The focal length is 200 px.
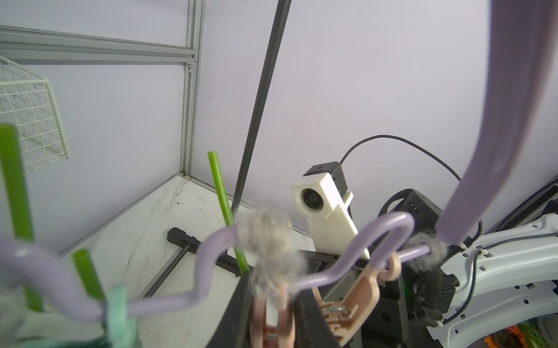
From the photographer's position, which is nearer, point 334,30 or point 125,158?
point 334,30

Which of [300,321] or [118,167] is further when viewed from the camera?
[118,167]

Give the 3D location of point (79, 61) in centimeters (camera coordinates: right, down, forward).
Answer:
(-34.3, -18.1, 34.4)

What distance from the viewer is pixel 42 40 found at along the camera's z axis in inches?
10.92

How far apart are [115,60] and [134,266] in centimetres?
41.3

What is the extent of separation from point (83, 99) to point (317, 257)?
19.29 inches

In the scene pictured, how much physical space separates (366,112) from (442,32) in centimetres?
20.7

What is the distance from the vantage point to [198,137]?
28.23 inches

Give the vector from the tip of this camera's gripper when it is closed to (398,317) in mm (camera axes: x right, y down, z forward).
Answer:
(90, 49, 47)

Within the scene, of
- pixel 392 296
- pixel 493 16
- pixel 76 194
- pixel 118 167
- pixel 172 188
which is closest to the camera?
pixel 493 16

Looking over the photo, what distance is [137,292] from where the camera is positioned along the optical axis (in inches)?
16.13

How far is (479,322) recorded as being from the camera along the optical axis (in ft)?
1.070

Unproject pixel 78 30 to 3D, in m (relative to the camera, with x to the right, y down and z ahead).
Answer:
(-0.328, -0.222, 0.325)

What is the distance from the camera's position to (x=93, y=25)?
1.127 feet

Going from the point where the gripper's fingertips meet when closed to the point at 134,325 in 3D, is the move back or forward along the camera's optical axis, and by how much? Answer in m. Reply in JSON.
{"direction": "back", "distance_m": 0.039}

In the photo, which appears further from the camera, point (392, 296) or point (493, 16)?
point (392, 296)

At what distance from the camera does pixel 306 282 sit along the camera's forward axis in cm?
8.3

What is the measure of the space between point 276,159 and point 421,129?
41.4 centimetres

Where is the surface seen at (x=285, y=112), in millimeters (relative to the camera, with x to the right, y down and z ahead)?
(32, -167, 591)

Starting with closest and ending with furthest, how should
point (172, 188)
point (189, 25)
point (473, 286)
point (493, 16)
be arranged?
point (493, 16), point (473, 286), point (189, 25), point (172, 188)

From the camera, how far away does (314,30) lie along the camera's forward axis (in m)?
0.487

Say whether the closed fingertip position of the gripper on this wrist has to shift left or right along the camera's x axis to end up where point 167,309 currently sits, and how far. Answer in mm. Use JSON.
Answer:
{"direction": "left", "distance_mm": 42}

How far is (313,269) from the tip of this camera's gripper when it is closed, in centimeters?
8.9

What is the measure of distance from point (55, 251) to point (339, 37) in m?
0.794

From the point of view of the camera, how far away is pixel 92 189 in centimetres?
45.7

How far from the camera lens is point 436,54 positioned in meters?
0.445

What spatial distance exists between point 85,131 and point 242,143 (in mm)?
390
